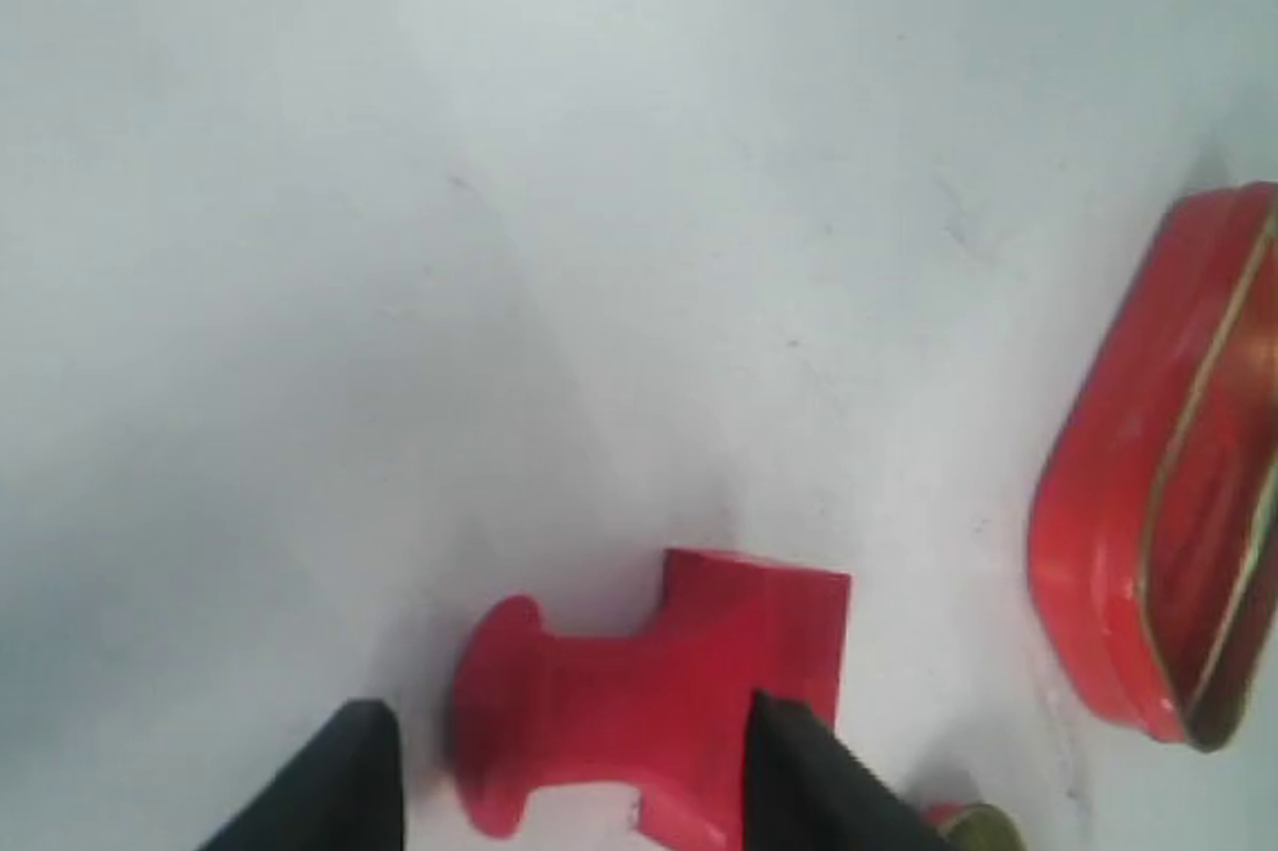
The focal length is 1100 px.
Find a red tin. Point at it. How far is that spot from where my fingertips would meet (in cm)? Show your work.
Where the fingertips would meet: pixel (573, 778), depth ≈ 12.0 cm
Red tin: pixel (1115, 496), depth ≈ 21.9 cm
Forward = object depth - fingertip depth = 21.9 - 12.0 = 9.9 cm
Right of the fingertips ≈ 10.8 cm
Down from the fingertips ≈ -3.0 cm
Straight-line distance = √(forward² + right² + down²) = √(9.9² + 10.8² + (-3.0)²) = 15.0 cm
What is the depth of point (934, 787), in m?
0.215
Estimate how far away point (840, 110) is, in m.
0.179
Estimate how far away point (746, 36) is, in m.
0.163
